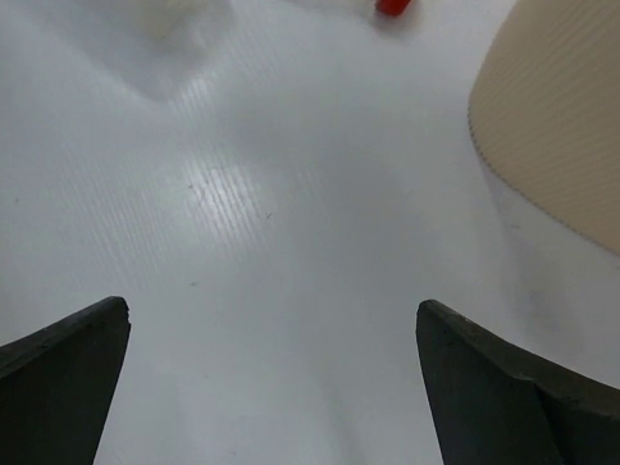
Operator: How far back from the lens is point <379, 162>?
A) 9.2 centimetres
B) 32.7 centimetres
C) 4.9 centimetres
D) 17.4 centimetres
Robot: B) 32.7 centimetres
Operator: Is point <171, 310> less than 62 centimetres away from where the picture was taken?
A) No
B) Yes
Robot: B) Yes
Operator: What distance separates point <381, 113> from the camera?
A) 16.4 centimetres
B) 33.3 centimetres
Robot: B) 33.3 centimetres
Operator: Point <401, 305> is how far from the camera?
A) 15.8 centimetres
B) 31.3 centimetres
Robot: B) 31.3 centimetres
Operator: What is the depth value of point <532, 322>?
A) 16.5 centimetres
B) 4.3 centimetres
C) 32.5 centimetres
D) 8.4 centimetres
Robot: C) 32.5 centimetres
